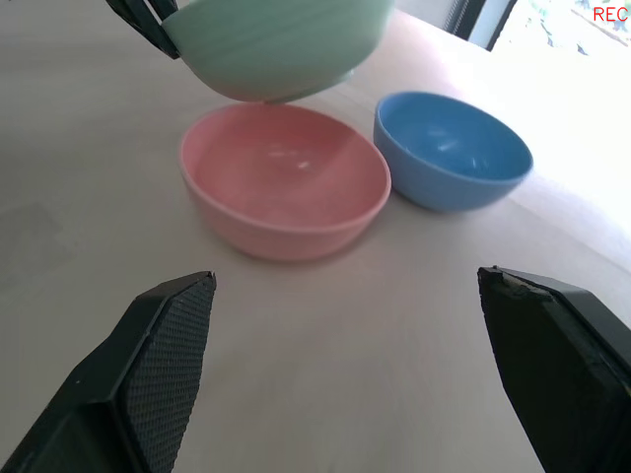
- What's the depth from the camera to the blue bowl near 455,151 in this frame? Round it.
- 14 inches
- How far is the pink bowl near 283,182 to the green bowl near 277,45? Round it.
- 4 inches
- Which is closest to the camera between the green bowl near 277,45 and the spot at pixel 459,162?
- the green bowl near 277,45
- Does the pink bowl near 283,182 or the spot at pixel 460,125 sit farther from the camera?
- the spot at pixel 460,125
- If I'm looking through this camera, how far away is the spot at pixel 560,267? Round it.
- 12 inches
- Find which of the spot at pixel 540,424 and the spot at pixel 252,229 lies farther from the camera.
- the spot at pixel 252,229
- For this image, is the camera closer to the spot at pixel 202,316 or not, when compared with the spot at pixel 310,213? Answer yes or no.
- yes
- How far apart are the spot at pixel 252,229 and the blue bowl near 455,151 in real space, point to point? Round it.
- 9 inches
